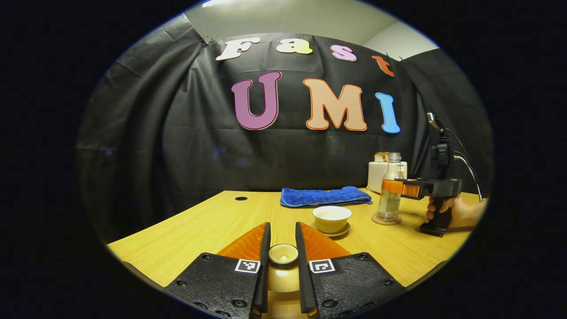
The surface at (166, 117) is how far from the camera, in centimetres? Around 49.0 centimetres.
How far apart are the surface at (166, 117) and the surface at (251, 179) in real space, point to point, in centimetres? My estimate is 58.3 centimetres.
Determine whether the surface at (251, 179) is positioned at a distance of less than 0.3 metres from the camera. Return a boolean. false
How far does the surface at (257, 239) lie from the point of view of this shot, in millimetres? Roughly 106 millimetres from the viewpoint.
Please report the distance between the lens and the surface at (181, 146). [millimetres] Maybe 557 millimetres.
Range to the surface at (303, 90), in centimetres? Estimated at 61.2 centimetres.
